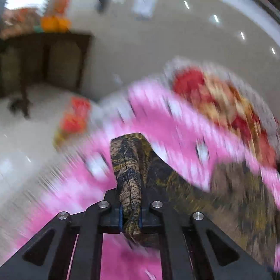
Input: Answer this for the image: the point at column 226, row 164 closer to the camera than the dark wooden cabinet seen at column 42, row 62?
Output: Yes
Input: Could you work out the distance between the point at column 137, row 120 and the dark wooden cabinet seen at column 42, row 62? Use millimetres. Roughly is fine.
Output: Close to 1725 millimeters.
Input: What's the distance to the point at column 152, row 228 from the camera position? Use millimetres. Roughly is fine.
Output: It's roughly 63 millimeters from the lens.
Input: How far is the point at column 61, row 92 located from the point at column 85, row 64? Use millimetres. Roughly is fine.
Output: It comes to 449 millimeters.
